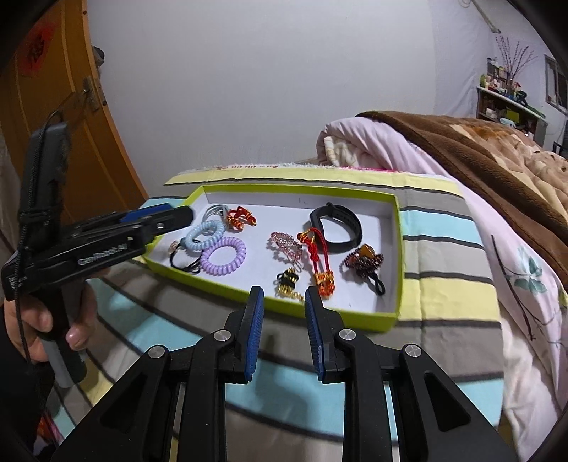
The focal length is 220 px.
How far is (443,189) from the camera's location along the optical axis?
0.26 meters

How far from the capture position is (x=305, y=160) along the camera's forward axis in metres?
1.34

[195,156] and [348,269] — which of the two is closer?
[348,269]

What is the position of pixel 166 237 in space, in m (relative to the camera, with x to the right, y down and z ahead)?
(-0.158, -0.001, 0.268)

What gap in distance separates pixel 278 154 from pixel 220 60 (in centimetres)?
68.2

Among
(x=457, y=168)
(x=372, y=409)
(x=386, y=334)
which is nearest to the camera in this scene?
(x=372, y=409)

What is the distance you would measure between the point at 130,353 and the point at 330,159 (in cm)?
62.6

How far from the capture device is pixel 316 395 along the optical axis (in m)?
0.13

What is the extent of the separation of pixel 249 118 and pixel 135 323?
1.19 meters

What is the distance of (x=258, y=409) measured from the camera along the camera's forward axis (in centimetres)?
12.8

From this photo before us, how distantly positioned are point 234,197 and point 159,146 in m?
1.12

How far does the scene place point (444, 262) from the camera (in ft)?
0.60

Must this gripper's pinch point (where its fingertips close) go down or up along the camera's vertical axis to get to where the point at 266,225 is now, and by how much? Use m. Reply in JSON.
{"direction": "up", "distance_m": 0.053}

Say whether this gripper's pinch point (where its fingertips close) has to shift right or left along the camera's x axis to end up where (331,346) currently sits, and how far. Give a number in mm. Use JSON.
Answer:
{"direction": "right", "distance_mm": 17}

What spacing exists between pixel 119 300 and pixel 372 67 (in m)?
1.56

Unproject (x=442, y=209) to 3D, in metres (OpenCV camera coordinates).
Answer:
(0.217, -0.039, 0.236)

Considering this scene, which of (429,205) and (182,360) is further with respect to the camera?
(429,205)

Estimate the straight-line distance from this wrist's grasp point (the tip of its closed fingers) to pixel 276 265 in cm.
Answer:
9.6

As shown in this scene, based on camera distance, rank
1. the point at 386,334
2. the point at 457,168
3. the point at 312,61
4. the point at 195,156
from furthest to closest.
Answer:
the point at 195,156 > the point at 312,61 > the point at 457,168 > the point at 386,334

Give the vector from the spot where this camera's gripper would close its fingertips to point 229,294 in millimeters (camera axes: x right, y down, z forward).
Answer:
(-49, 14, 61)

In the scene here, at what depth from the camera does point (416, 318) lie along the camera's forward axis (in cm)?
15.4

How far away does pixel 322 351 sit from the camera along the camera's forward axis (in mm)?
72

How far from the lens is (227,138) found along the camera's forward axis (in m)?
1.15

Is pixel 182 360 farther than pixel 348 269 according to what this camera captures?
No

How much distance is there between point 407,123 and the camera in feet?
1.53

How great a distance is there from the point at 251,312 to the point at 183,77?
1.27 metres

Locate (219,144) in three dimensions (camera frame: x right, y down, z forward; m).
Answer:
(-0.368, -0.554, 1.160)
